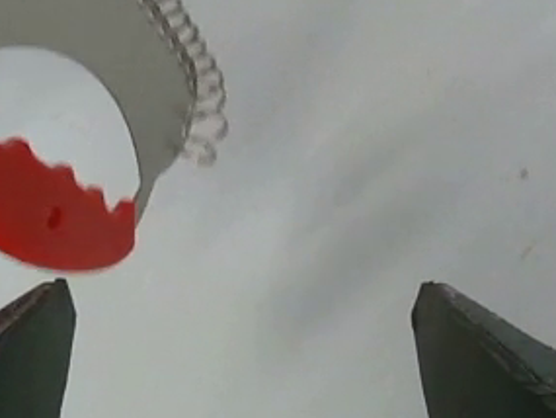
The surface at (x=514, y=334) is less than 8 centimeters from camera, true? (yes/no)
no
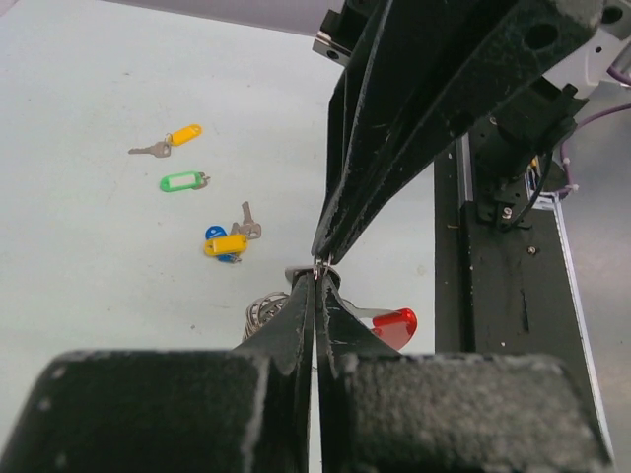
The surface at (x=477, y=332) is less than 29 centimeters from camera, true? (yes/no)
no
